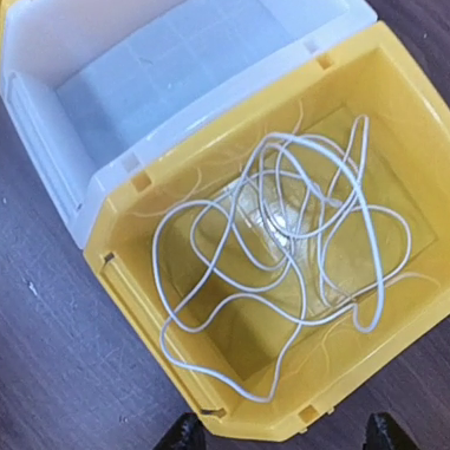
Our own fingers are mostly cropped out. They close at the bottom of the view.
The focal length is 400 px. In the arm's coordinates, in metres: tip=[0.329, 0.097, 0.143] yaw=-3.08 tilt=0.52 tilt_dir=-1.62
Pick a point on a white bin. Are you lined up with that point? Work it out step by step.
White bin: at (152, 34)
Spot straight below the gripper: (270, 340)
Gap right in the image ≈ -0.073 m
Gap up in the image ≈ 0.190 m
Image right, in the arm's axes = (cos(yaw), sin(yaw)) = (cos(-3.08), sin(-3.08)) = (-0.998, -0.062)
Image up, in the arm's axes = (-sin(yaw), cos(yaw)) = (0.062, -0.998)
Move = gap right × image right + gap up × image up = -0.073 × (-0.998, -0.062) + 0.190 × (0.062, -0.998) = (0.085, -0.185) m
Goal = tip + move = (0.329, 0.097) + (0.085, -0.185) = (0.414, -0.088) m
Length of the move = √(0.085² + (-0.185)²) = 0.204 m
Lined up (within 0.02 m)? 0.204 ≥ 0.02, so no
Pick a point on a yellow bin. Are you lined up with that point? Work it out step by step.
Yellow bin: at (429, 175)
Spot straight below the gripper: (270, 340)
Gap right in the image ≈ 0.080 m
Gap up in the image ≈ 0.086 m
Image right, in the arm's axes = (cos(yaw), sin(yaw)) = (cos(-3.08), sin(-3.08)) = (-0.998, -0.062)
Image up, in the arm's axes = (-sin(yaw), cos(yaw)) = (0.062, -0.998)
Move = gap right × image right + gap up × image up = 0.080 × (-0.998, -0.062) + 0.086 × (0.062, -0.998) = (-0.075, -0.091) m
Goal = tip + move = (0.329, 0.097) + (-0.075, -0.091) = (0.254, 0.006) m
Length of the move = √((-0.075)² + (-0.091)²) = 0.118 m
Lined up (within 0.02 m)? 0.118 ≥ 0.02, so no
